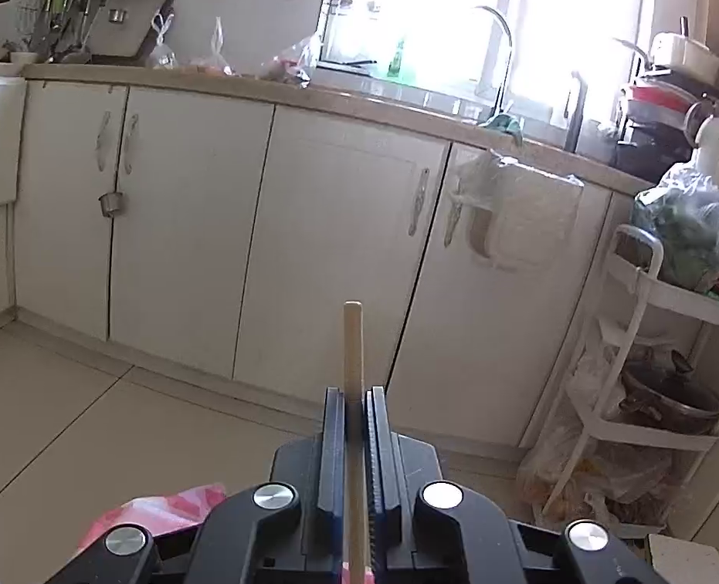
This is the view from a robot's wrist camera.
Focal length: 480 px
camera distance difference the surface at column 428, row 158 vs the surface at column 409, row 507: 0.853 meters
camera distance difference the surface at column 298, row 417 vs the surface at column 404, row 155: 0.235 meters
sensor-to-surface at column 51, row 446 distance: 0.842 meters
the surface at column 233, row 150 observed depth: 0.967 meters
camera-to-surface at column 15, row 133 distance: 0.961 meters
